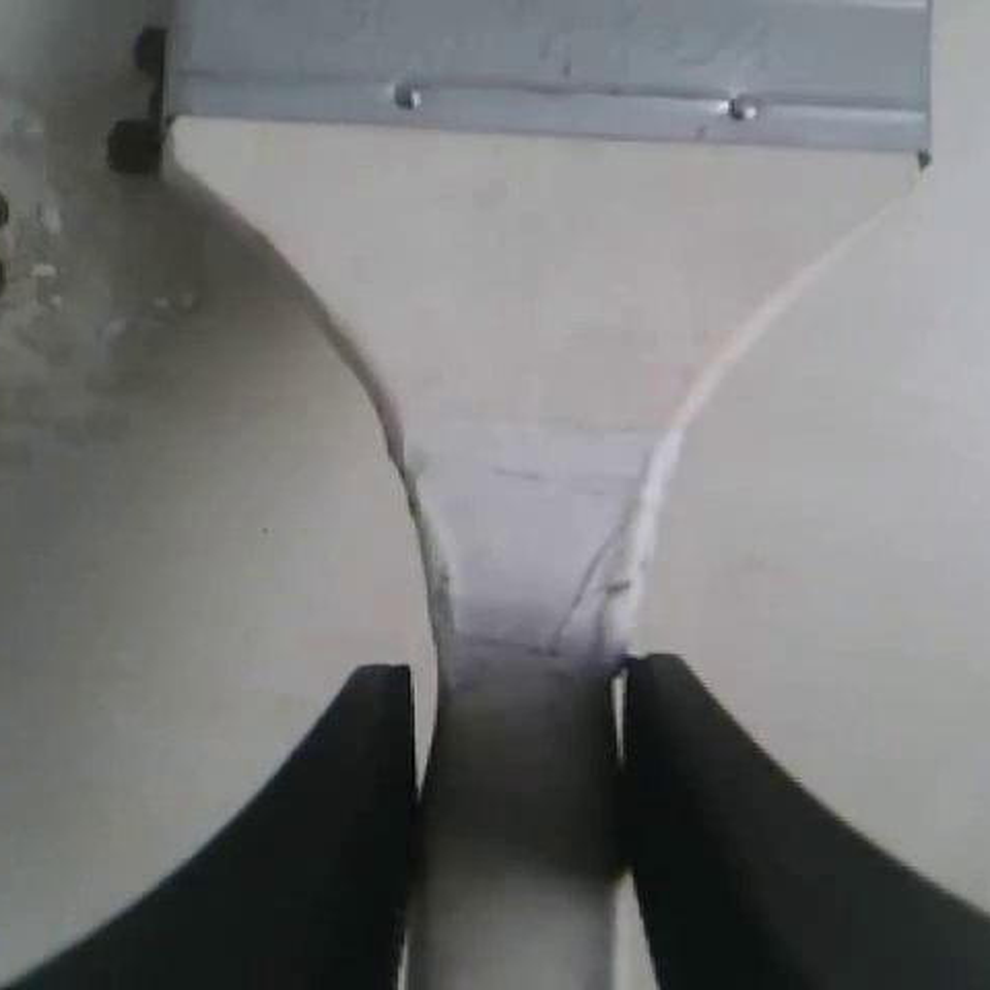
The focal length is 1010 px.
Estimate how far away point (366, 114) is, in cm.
10.6
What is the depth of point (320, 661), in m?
0.181
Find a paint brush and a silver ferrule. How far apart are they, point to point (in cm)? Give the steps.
Paint brush: at (537, 349), depth ≈ 10.8 cm
Silver ferrule: at (547, 73), depth ≈ 10.7 cm
Gap in the image plane ≈ 2.9 cm
Depth gap = 10.8 - 10.7 = 0.1 cm
Total distance = sqrt(gap in the image plane^2 + depth gap^2) = sqrt(2.9^2 + 0.1^2) = 2.9 cm
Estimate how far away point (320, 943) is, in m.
0.067
